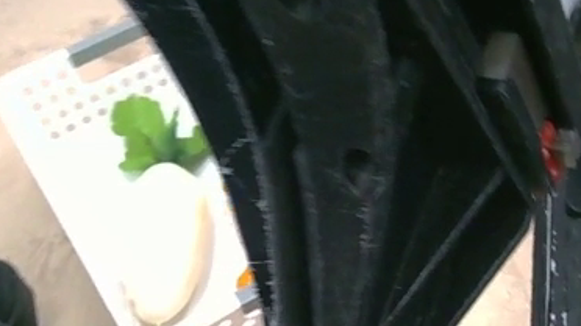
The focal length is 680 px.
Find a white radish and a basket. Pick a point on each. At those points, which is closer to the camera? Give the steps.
White radish: pixel (171, 230), depth ≈ 47.2 cm
Basket: pixel (52, 105), depth ≈ 55.4 cm
Compare the depths: 47.2 < 55.4
Closer to the camera: white radish
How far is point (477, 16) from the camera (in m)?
0.13
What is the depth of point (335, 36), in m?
0.10
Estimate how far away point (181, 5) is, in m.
0.11
